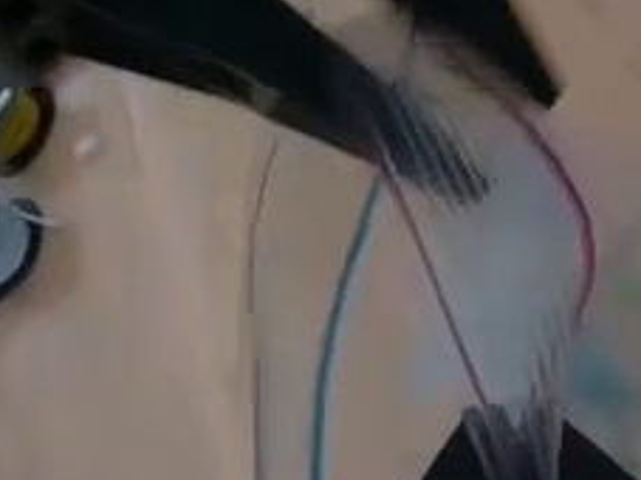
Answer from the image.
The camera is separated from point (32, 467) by 50.9 centimetres.
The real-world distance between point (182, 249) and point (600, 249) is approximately 23.4 centimetres.
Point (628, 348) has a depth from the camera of 33.0 centimetres.
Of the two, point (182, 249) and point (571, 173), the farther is point (182, 249).
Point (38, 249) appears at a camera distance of 57.5 centimetres.
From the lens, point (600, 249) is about 35.1 centimetres away.
